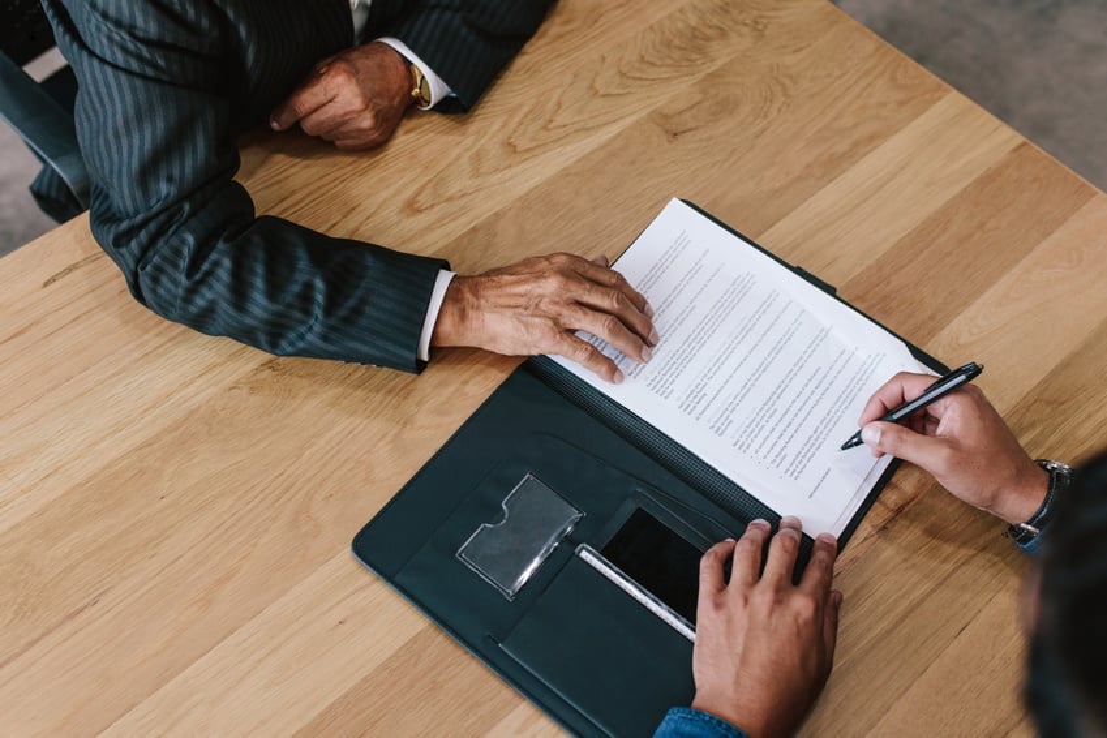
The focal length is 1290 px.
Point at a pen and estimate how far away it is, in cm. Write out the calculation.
Pixel: (926, 397)
Edge pixels: (842, 447), (982, 364)
Span in pixels = sqrt((982 - 842)^2 + (447 - 364)^2) = 163 px
True span: about 12.9 cm
Distance from the camera = focal length * true span / span in pixels = 1290 * 12.9 / 163 = 102.1 cm
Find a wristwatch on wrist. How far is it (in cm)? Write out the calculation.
Pixel: (1047, 503)
Edge pixels: (1020, 545), (1063, 464)
Span in pixels = sqrt((1063 - 1020)^2 + (545 - 464)^2) = 92 px
True span: about 7.4 cm
Distance from the camera = focal length * true span / span in pixels = 1290 * 7.4 / 92 = 103.8 cm
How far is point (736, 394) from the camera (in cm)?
106.8
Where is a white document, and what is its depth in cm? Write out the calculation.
Pixel: (752, 369)
Edge pixels: (638, 239), (865, 497)
Span in pixels = sqrt((865 - 638)^2 + (497 - 239)^2) = 344 px
True span: about 28.9 cm
Distance from the camera = focal length * true span / span in pixels = 1290 * 28.9 / 344 = 108.4 cm
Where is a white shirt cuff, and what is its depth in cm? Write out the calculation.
Pixel: (433, 312)
Edge pixels: (420, 360), (445, 270)
Span in pixels = sqrt((445 - 420)^2 + (360 - 270)^2) = 93 px
True span: about 7.9 cm
Distance from the camera = focal length * true span / span in pixels = 1290 * 7.9 / 93 = 109.6 cm
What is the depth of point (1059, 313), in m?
1.139
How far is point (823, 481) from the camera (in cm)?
104.2
